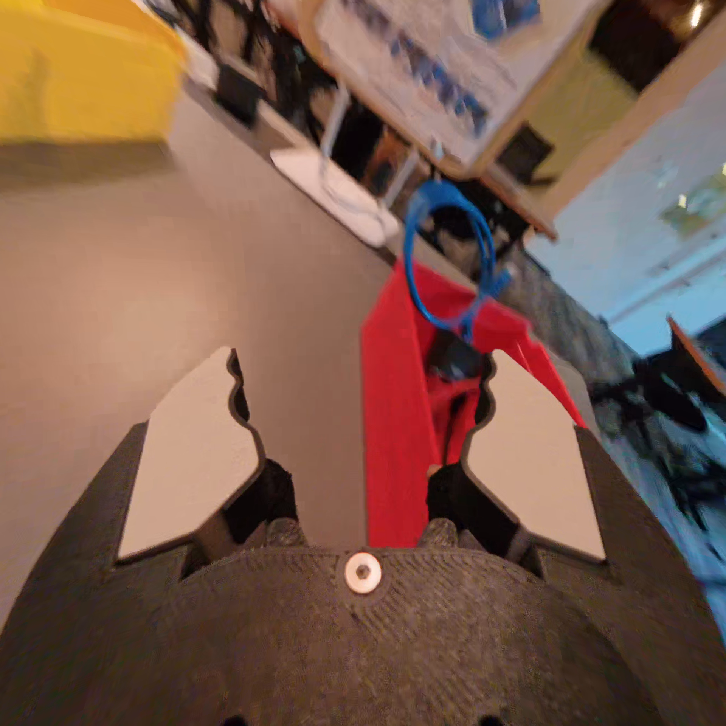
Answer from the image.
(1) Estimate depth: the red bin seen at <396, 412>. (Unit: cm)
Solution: roughly 23.7 cm
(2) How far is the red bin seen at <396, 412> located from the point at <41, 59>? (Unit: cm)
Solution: roughly 39.7 cm
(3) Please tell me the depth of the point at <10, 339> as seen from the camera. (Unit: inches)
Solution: roughly 7.5 in
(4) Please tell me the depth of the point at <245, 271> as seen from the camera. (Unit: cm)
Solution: roughly 32.9 cm
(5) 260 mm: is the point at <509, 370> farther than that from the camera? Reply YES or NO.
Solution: NO
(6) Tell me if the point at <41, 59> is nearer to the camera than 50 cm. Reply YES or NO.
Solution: YES
